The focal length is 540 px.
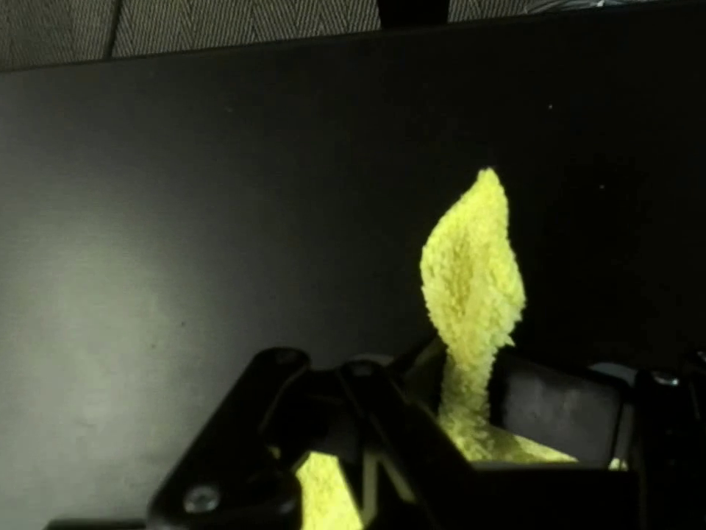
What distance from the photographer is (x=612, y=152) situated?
20.5 cm

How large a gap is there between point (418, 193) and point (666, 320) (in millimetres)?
109

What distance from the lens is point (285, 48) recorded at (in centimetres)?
21.7

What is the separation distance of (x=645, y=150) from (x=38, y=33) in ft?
4.516

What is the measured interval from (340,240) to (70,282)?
121 millimetres

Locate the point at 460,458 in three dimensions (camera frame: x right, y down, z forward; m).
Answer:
(0.018, 0.032, 0.090)

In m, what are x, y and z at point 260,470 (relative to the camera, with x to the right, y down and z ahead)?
(-0.016, 0.035, 0.092)

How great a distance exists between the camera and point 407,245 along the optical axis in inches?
8.62

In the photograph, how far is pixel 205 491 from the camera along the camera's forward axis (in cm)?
8.7

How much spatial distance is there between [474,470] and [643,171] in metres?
0.164

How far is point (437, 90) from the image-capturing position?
0.211m

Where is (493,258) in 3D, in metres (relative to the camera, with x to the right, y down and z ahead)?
(0.039, -0.002, 0.149)

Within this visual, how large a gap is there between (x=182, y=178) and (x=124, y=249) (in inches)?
1.59

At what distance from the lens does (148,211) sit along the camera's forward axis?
0.231m

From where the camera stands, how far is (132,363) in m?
0.239

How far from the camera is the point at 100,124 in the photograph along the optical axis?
0.229 meters

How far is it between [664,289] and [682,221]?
1.06 inches

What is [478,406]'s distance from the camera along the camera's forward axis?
10.3 centimetres
